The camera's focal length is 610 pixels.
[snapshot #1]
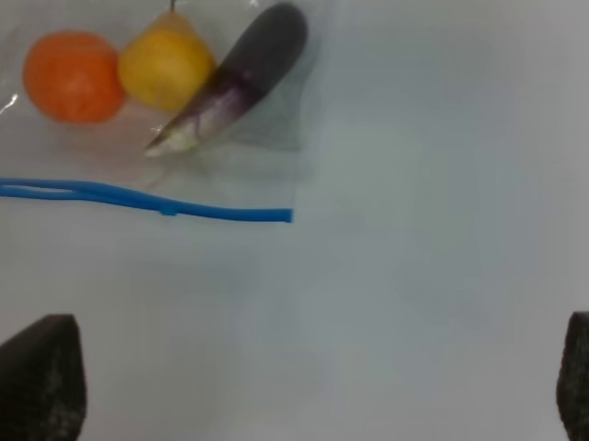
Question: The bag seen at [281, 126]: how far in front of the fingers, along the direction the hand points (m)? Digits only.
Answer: 0.385

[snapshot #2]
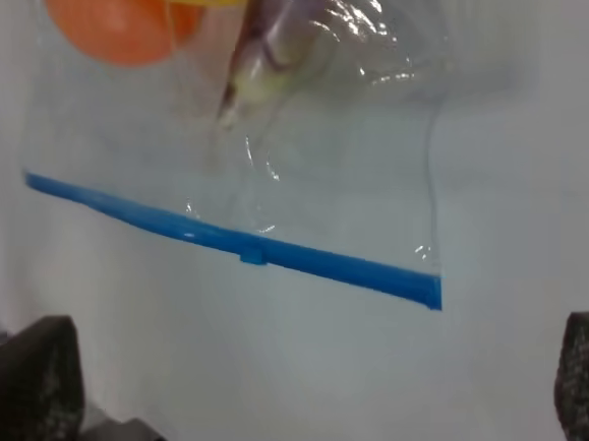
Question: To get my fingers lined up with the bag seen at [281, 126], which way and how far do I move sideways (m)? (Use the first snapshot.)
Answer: left 0.017

